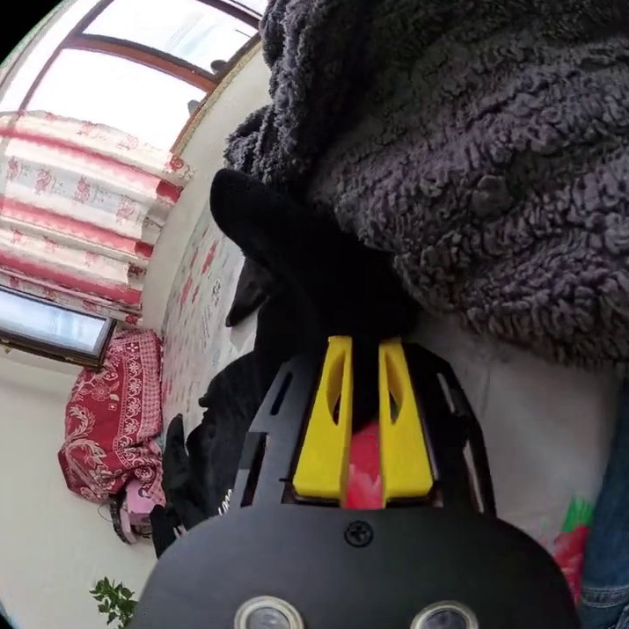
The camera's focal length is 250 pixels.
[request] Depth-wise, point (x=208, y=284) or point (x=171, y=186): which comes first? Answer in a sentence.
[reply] Point (x=208, y=284) is closer to the camera.
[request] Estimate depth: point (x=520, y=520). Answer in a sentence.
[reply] I'd estimate 8.2 centimeters.
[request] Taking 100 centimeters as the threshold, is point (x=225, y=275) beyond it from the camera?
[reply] no
